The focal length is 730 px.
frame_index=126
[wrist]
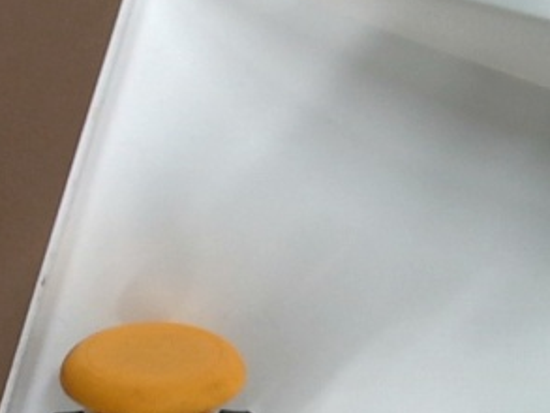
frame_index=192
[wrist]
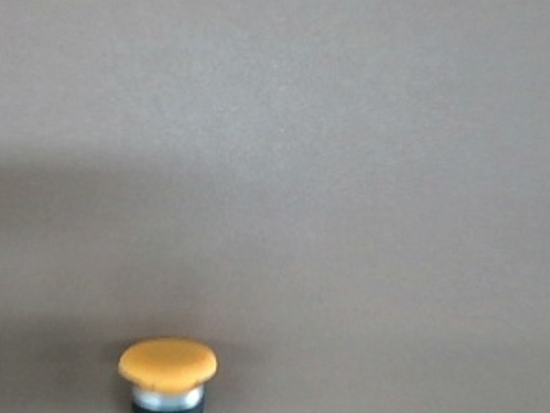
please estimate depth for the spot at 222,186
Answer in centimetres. 30.0
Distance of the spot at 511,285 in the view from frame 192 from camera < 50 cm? Yes.
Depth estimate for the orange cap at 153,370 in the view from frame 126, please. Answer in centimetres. 15.1
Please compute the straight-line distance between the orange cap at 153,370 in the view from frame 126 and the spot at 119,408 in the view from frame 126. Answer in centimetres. 1.0
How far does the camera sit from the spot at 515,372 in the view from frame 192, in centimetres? 33.7
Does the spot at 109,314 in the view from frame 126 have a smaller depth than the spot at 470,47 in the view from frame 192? Yes.
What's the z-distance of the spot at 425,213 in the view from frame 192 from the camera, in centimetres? 32.0
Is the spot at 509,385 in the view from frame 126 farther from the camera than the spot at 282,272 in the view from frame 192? No.
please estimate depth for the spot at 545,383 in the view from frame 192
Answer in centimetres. 34.0
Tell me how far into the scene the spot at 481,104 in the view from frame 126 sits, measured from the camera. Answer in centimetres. 16.8
